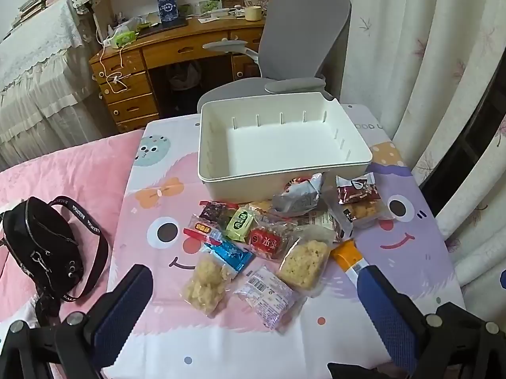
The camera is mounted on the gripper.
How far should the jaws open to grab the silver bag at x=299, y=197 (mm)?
81 millimeters or so.

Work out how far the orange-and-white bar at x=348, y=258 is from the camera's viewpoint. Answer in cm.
Roughly 37.3 centimeters from the viewpoint.

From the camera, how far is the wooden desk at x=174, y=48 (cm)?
Its depth is about 111.3 centimeters.

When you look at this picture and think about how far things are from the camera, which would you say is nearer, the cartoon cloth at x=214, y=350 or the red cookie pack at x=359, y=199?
The closer one is the cartoon cloth.

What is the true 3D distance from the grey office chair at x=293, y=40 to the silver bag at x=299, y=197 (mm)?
831 millimeters or so.

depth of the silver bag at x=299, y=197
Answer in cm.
Close to 36.7 centimeters.

